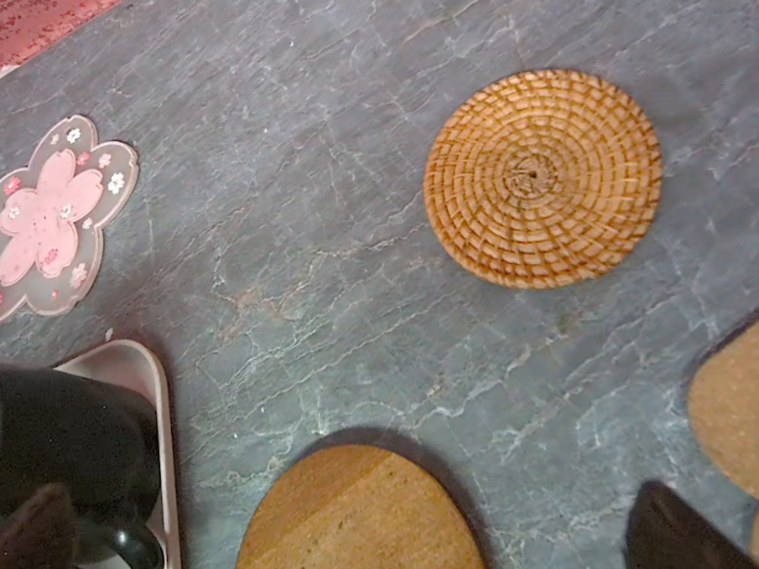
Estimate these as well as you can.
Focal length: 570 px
Poking the wicker disc so it moves toward the image's vertical centre line: left or right side?
=> right
Which way must the camera pan, right or left, for the wicker disc to arrive at the middle of the frame?
=> right
